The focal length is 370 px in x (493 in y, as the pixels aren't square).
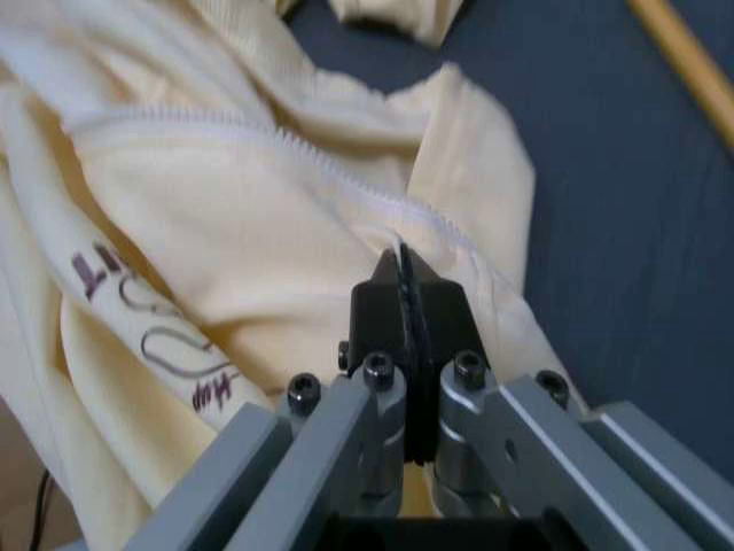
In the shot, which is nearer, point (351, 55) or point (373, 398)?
point (373, 398)

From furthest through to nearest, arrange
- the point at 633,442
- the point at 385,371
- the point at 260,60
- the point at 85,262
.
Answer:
the point at 260,60 → the point at 85,262 → the point at 385,371 → the point at 633,442

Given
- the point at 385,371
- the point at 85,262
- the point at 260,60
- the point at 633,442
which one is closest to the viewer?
the point at 633,442

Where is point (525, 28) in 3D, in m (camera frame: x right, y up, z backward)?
(0.096, 0.111, -0.220)

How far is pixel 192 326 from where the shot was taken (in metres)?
0.127

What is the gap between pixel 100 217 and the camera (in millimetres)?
148

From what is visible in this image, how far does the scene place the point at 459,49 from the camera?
8.60 inches

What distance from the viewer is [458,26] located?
0.735 feet

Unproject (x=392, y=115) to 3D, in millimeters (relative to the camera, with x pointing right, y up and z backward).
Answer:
(15, 64, -196)

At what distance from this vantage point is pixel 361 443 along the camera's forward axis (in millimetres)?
80

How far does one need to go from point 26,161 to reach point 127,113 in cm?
4.5

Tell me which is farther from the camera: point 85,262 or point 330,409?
point 85,262

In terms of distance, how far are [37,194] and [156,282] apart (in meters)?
0.054

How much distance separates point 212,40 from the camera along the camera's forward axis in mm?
174

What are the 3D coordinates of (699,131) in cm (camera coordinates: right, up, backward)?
(17.0, 5.6, -18.8)

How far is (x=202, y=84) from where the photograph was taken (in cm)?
15.9

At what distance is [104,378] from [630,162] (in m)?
0.244

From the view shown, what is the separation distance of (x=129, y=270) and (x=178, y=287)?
0.017 meters

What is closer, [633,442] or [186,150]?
[633,442]

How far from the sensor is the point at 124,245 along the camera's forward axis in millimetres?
145

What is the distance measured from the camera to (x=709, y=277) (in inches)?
6.50

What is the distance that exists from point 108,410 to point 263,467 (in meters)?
0.091
